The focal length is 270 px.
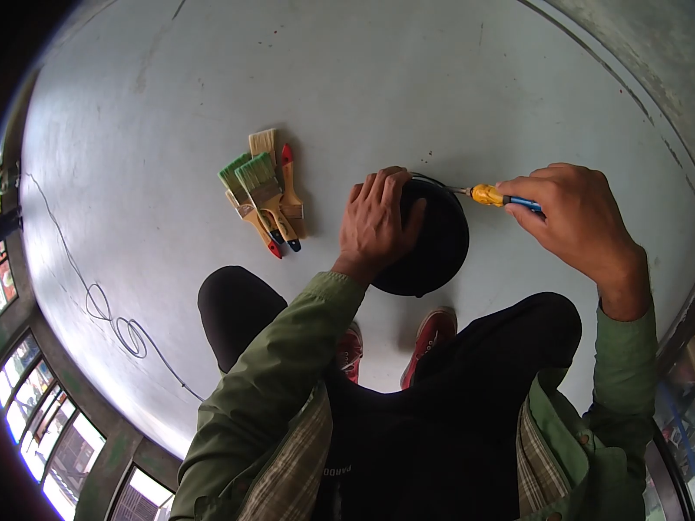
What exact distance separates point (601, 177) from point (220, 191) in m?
0.750

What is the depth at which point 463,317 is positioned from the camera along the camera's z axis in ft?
2.032

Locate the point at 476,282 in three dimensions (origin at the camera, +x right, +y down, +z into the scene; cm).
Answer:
(30.6, 5.2, 58.4)

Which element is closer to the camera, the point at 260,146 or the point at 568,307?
the point at 568,307

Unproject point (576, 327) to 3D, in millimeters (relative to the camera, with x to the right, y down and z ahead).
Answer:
(340, 100, 284)

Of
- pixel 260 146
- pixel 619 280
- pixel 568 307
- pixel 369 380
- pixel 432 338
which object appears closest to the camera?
pixel 619 280

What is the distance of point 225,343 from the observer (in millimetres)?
413

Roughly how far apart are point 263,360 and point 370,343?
0.481 m

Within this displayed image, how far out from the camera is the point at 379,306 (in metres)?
0.663

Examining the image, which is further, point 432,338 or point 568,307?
point 432,338

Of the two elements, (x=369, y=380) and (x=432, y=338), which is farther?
(x=369, y=380)

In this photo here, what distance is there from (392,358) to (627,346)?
62.4cm

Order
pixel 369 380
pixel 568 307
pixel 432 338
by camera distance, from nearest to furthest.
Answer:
pixel 568 307
pixel 432 338
pixel 369 380

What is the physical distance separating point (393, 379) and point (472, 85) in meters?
0.795

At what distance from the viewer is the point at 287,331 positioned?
0.300 meters

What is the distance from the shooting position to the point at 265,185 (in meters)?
0.553

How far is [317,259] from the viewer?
62.5cm

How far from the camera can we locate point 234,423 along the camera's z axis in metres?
0.216

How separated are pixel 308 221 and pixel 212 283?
0.869 ft

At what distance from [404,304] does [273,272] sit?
345 millimetres

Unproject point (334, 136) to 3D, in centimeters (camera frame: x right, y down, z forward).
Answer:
(-3.5, -26.0, 52.2)

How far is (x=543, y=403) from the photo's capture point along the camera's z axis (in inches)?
7.45

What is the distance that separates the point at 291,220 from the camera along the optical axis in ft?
1.982
